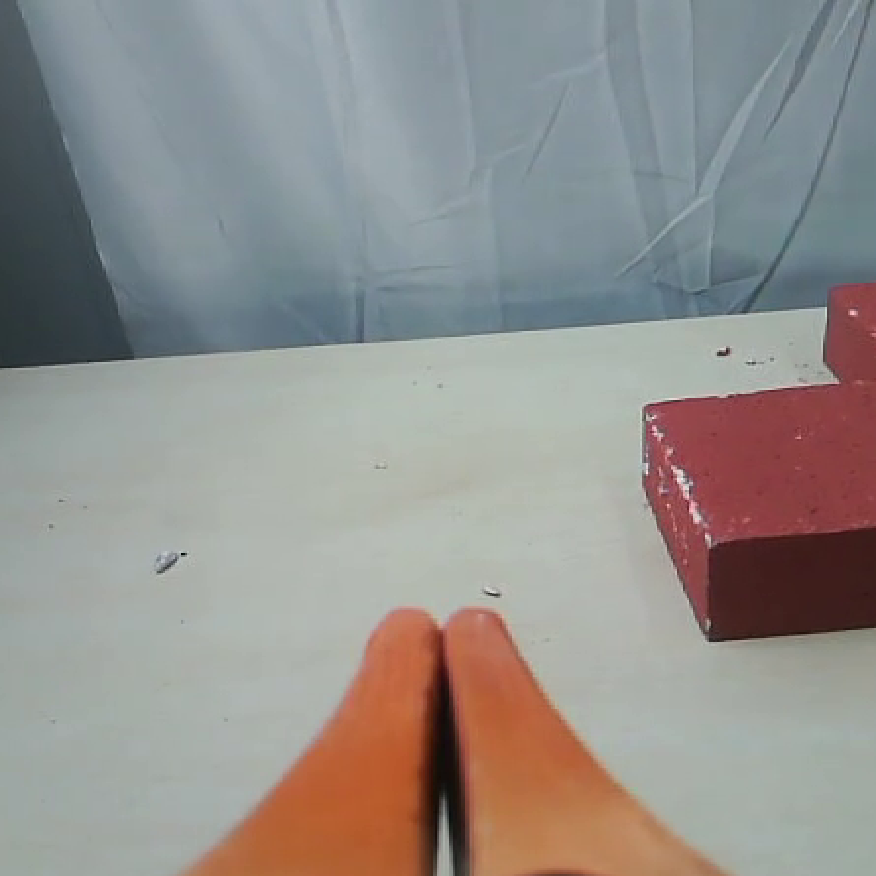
**Tell me how much farther the gripper must advance to line up with the red brick at (847, 502).**
25.2 cm.

**I'm aiming for the red brick at (847, 502): left or right from here?**
Right.

